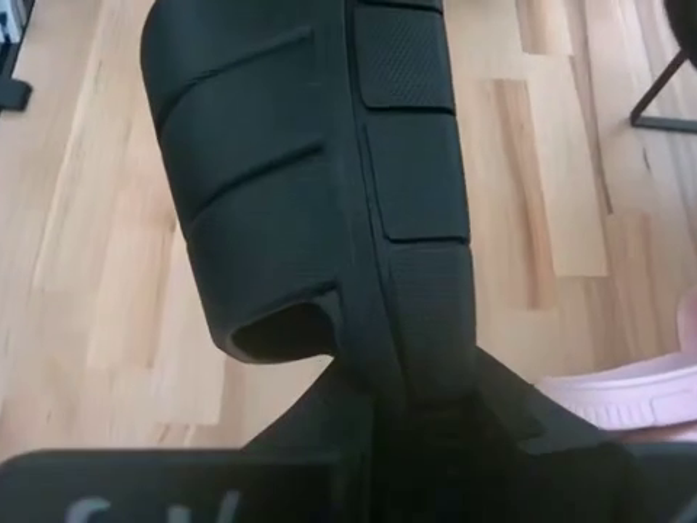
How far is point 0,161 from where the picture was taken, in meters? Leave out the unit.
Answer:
0.362
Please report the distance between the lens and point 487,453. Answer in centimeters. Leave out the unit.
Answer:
6.9
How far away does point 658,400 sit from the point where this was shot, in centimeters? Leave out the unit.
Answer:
23.1
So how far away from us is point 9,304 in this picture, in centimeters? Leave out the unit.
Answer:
32.6
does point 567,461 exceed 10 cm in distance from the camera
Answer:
no
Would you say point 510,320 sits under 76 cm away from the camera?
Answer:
yes
